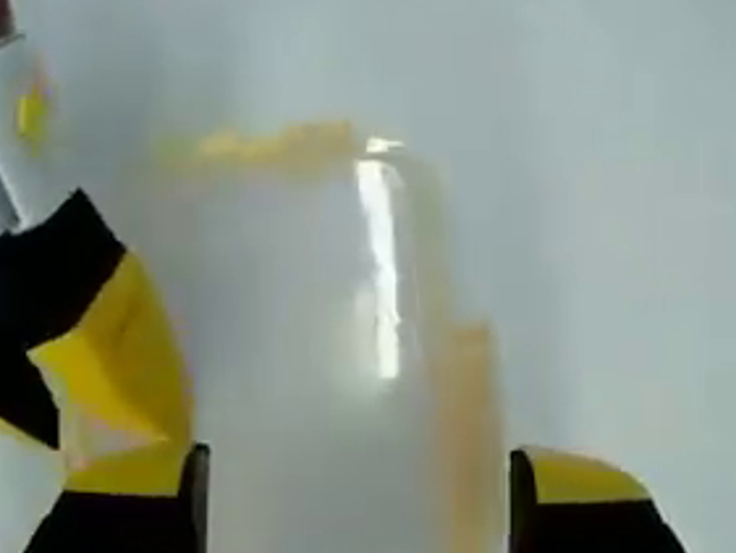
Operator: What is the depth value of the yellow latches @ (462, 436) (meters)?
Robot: About 0.199 meters
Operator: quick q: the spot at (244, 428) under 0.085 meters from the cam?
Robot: No
